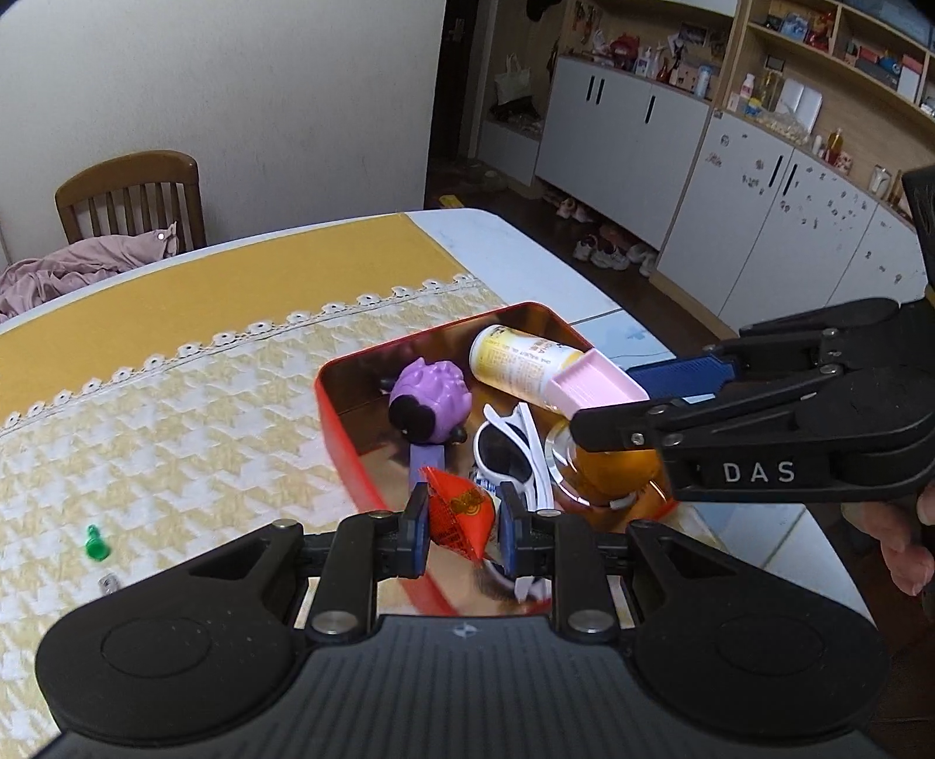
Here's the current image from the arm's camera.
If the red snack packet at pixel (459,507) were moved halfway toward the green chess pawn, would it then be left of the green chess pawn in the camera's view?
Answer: no
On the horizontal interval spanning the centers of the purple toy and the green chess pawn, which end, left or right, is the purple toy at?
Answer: right
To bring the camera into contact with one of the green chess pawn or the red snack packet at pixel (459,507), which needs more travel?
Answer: the green chess pawn
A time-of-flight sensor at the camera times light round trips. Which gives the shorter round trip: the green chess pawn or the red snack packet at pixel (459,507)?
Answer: the red snack packet
